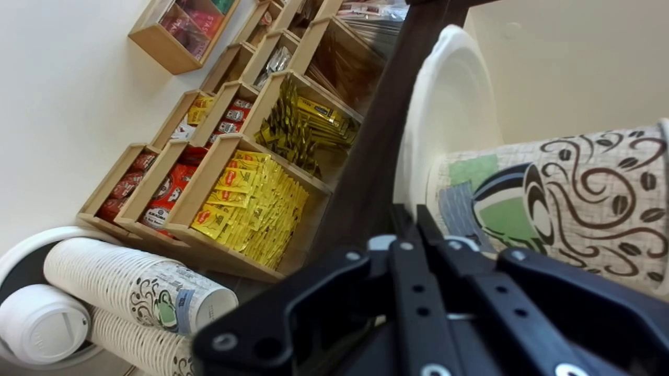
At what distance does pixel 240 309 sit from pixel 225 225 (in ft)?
1.444

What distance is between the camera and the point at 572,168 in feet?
0.592

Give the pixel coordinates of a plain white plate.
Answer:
[460, 98]

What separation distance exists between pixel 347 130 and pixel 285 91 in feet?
0.448

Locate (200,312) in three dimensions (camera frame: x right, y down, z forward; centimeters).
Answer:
(-14.9, 13.4, 41.7)

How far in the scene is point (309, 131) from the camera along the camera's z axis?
26.06 inches

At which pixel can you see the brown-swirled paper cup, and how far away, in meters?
(585, 201), 0.175 meters

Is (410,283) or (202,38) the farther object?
(202,38)

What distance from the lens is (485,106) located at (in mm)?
285

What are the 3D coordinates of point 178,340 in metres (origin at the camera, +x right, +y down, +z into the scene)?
(-0.197, 0.187, 0.474)

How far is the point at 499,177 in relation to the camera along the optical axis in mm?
206

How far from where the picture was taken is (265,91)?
65.8cm

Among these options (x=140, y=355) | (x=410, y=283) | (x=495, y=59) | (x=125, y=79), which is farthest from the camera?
(x=125, y=79)

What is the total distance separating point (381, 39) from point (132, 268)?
0.615 m

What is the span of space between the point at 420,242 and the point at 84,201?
716 mm

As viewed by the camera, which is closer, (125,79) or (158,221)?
(158,221)

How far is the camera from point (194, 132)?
69.5 centimetres

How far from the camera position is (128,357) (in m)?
0.528

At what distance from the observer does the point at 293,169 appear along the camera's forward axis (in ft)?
1.965
